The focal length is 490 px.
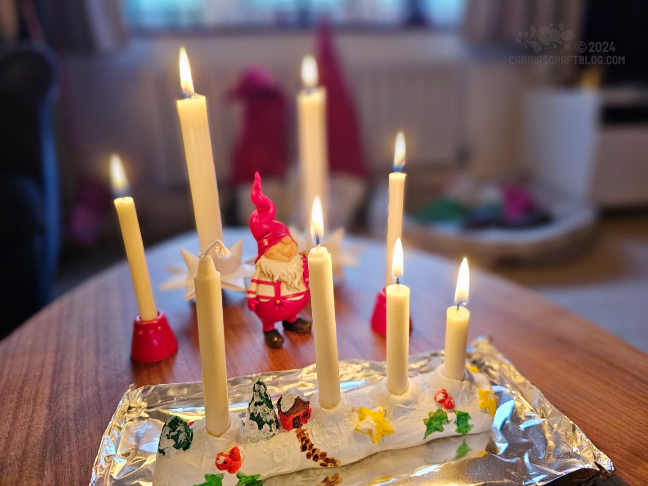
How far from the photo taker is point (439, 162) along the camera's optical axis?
99.0 inches

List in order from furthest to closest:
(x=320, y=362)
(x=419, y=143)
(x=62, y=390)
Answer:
(x=419, y=143) → (x=62, y=390) → (x=320, y=362)

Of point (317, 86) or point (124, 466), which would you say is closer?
point (124, 466)

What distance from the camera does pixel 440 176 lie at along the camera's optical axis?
8.06 feet

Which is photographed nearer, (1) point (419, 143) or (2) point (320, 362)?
(2) point (320, 362)

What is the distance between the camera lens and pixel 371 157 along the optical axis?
2.39 m

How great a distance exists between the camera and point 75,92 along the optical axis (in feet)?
6.76

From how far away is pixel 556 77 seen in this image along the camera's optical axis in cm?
247

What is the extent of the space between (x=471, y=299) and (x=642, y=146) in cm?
179

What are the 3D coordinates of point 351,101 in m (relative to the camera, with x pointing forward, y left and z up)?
(2.15, -0.12, 0.62)

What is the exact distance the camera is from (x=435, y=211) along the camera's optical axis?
2.07 m

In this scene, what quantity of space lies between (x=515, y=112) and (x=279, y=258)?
231cm

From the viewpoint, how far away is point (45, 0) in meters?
1.87

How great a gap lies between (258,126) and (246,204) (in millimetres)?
352

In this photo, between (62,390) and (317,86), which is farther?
(317,86)

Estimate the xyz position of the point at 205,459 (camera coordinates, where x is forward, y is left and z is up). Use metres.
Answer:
(0.48, 0.12, -0.21)

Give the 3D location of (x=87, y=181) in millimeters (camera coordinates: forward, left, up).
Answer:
(2023, 978, 256)

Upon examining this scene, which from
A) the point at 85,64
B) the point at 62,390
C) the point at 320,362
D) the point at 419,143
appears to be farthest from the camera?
the point at 419,143

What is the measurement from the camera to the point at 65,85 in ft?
6.59

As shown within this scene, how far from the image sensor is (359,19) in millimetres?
2301

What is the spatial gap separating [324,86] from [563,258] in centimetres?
120

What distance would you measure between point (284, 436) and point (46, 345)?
450 millimetres

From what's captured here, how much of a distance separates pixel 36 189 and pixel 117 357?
2.89ft
